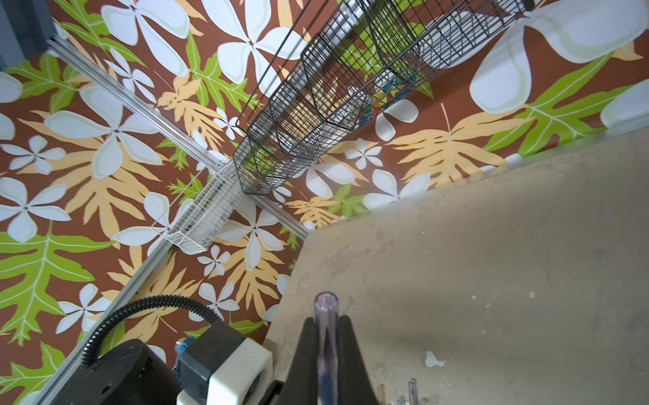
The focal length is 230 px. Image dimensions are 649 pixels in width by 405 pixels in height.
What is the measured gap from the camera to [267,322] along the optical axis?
82.1 centimetres

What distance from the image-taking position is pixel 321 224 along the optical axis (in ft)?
3.05

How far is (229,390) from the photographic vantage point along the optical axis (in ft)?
0.39

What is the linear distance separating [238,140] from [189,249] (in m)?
0.34

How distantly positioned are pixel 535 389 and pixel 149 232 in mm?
871

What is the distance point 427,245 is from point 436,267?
2.12 inches

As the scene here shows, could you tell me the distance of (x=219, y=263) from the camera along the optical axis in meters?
0.78

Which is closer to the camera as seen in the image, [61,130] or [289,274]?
[61,130]

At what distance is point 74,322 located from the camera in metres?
0.54

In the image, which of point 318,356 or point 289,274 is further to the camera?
point 289,274

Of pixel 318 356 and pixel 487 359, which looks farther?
pixel 487 359

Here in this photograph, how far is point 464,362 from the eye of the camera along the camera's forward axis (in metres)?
0.32

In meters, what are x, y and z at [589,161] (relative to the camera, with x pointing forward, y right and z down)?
(0.343, 0.402, -0.057)

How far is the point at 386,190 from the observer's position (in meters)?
0.65

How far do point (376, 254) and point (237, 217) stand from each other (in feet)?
1.78

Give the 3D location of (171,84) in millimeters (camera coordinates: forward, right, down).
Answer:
(622, -416, -300)

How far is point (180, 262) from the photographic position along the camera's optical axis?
0.71 m

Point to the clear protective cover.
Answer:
(326, 308)
